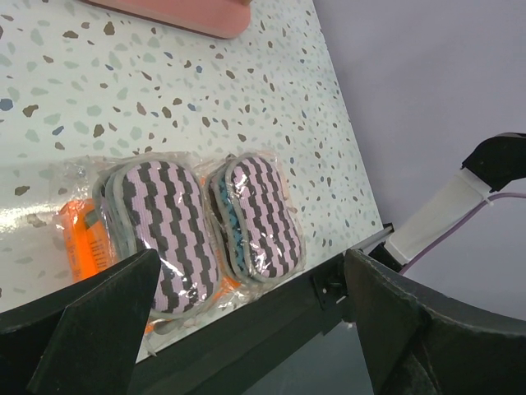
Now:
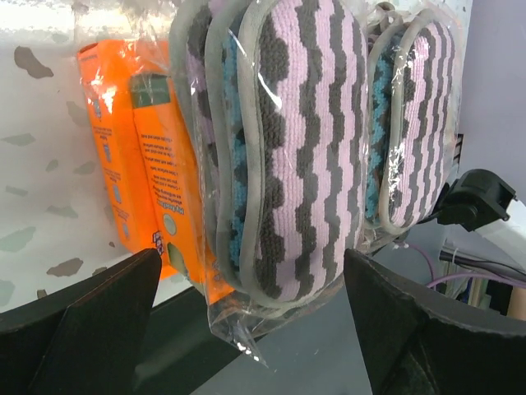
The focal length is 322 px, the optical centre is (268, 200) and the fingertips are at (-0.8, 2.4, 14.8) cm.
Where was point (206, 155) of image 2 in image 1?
[113, 239]
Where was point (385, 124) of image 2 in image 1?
[234, 214]
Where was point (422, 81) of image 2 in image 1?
[243, 187]
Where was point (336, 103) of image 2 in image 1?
[171, 203]
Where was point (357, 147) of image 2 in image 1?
[195, 223]
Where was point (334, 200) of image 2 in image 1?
[183, 250]
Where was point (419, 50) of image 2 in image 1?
[237, 172]
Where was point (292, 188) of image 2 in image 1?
[150, 243]
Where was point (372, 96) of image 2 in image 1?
[221, 201]
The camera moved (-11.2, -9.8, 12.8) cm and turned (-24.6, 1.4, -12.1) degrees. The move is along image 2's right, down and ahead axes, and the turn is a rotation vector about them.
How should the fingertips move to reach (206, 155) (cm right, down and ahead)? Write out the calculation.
Match in image 1: (113, 239)
Lens distortion: small
Corrected for the turn = (113, 239) rotated by (24.6, -1.4, 12.1) degrees = (103, 60)
Parallax in x = 103 - 206 = -103 px
Pixels from centre = 103 - 268 = -165 px
Depth = (focal length * move right - pixels from centre * move ahead) / parallax = (322 * (-11.2) - (-165) * 12.8) / (-103) = (-3606.4 - (-2112)) / (-103) = -1494.4 / (-103) = 14.5 cm
Right of the camera = (x - centre x) * depth / focal length = (206 - 268) * 14.5 / 322 = -2.8 cm
Down from the camera = (y - centre y) * depth / focal length = (155 - 200) * 14.5 / 322 = -2.0 cm
Offset = (right, down, depth) - fingertips = (-2.8, -2.0, 14.5) - (-0.8, 2.4, 14.8) = (-2.0, -4.4, -0.3) cm
If I closed now, would that point be between the fingertips? no
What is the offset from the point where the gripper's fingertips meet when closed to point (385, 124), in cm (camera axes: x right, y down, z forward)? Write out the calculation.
Match in image 1: (234, 214)
Lens distortion: small
Corrected for the turn = (234, 214) rotated by (24.6, -1.4, 12.1) degrees = (236, 61)
Parallax in x = 236 - 385 = -149 px
Pixels from centre = 236 - 268 = -32 px
Depth = (focal length * move right - pixels from centre * move ahead) / parallax = (322 * (-11.2) - (-32) * 12.8) / (-149) = (-3606.4 - (-409.6)) / (-149) = -3196.8 / (-149) = 21.5 cm
Right of the camera = (x - centre x) * depth / focal length = (385 - 268) * 21.5 / 322 = 7.8 cm
Down from the camera = (y - centre y) * depth / focal length = (124 - 200) * 21.5 / 322 = -5.1 cm
Offset = (right, down, depth) - fingertips = (7.8, -5.1, 21.5) - (-0.8, 2.4, 14.8) = (8.6, -7.5, 6.7) cm
If I closed now, would that point be between the fingertips? no
